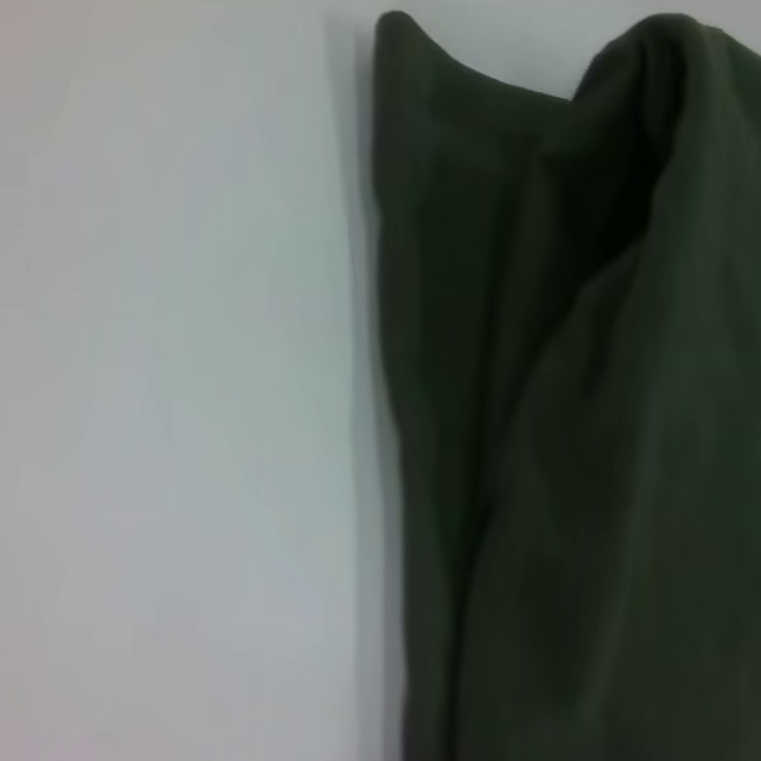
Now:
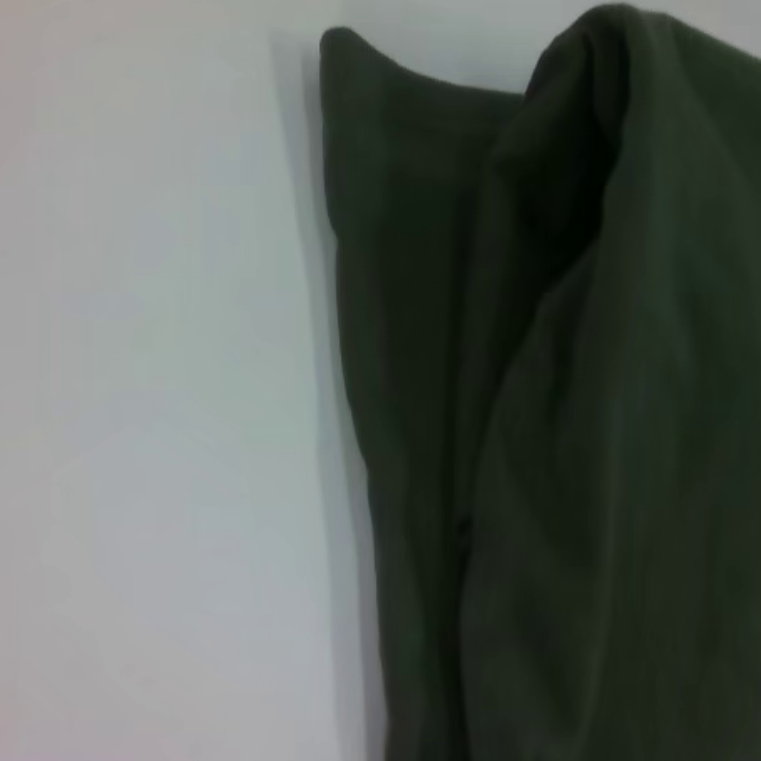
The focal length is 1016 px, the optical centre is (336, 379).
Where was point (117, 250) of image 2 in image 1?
[167, 202]
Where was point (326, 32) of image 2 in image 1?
[383, 15]
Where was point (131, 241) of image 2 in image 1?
[181, 196]
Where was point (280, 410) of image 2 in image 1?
[317, 375]
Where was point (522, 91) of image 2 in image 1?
[568, 93]
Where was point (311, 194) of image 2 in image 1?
[358, 171]
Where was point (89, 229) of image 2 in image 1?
[141, 180]
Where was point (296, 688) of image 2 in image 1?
[319, 648]
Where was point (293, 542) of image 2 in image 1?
[323, 505]
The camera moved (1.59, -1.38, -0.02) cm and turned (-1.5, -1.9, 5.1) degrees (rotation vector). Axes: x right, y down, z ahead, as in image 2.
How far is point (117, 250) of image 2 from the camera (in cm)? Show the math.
Match in image 1: (167, 202)
Lens distortion: small
Corrected for the turn = (167, 202) rotated by (1.5, 1.9, -5.1) degrees = (184, 190)
Parallax in x = 184 - 117 = 67 px
Pixels from centre = 184 - 336 = -152 px
Depth = (focal length * move right - pixels from centre * move ahead) / parallax = (1016 * 1.59 - (-152) * (-0.02)) / 67 = (1615.44 - 3.04) / 67 = 1612.4 / 67 = 24.1 cm
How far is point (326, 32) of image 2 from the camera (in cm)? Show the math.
Match in image 1: (383, 15)
Lens distortion: small
Corrected for the turn = (383, 15) rotated by (1.5, 1.9, -5.1) degrees = (383, -20)
Parallax in x = 383 - 326 = 57 px
Pixels from centre = 383 - 336 = 47 px
Depth = (focal length * move right - pixels from centre * move ahead) / parallax = (1016 * 1.59 - 47 * (-0.02)) / 57 = (1615.44 - (-0.94)) / 57 = 1616.38 / 57 = 28.4 cm
